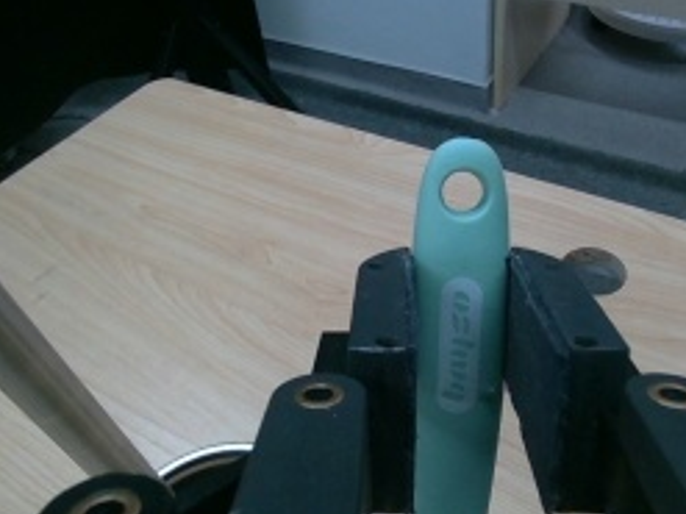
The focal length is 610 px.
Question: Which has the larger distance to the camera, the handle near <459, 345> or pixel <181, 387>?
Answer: Pixel <181, 387>, it's more distant.

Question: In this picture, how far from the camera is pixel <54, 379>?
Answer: That's 19.7 cm.

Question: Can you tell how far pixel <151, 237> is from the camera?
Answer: That's 54.1 cm.

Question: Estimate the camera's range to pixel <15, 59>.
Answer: Maybe 158.3 cm.

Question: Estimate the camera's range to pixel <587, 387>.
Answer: The camera is 7.2 cm from pixel <587, 387>.

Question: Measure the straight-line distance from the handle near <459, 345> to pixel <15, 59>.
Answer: Looks like 176.6 cm.

